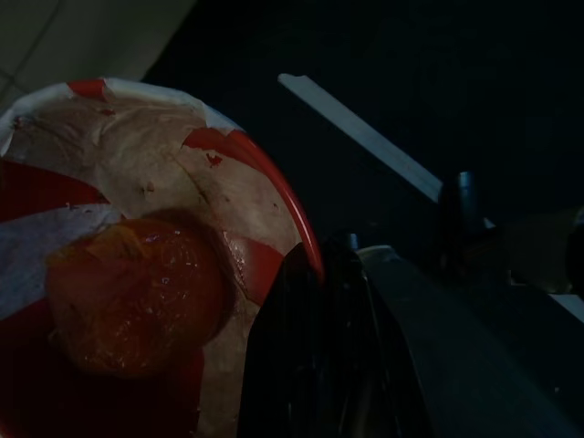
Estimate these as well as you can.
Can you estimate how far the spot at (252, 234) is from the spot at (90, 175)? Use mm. About 64mm.
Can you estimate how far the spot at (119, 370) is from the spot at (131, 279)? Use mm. About 30mm.
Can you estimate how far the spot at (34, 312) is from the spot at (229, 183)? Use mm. About 89mm.
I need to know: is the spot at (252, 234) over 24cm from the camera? No.
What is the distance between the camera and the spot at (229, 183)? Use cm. About 12.5cm.
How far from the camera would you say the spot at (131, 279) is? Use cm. About 12.5cm.
